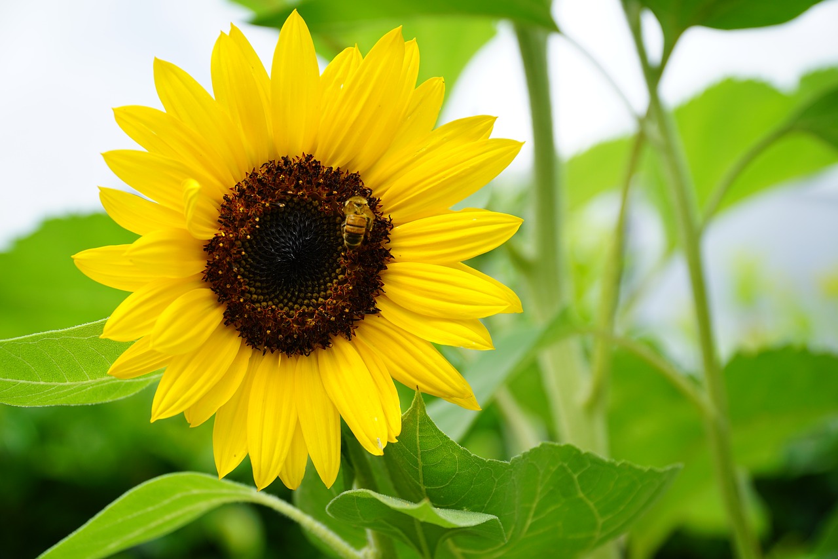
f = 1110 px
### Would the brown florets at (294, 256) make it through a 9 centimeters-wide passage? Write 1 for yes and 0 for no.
1

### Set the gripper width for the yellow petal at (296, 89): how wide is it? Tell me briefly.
About 1.2 centimeters.

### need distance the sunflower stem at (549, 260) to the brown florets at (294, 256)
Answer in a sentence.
That's roughly 15.9 centimeters.

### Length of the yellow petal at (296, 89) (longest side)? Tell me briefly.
3.7 centimeters, roughly.

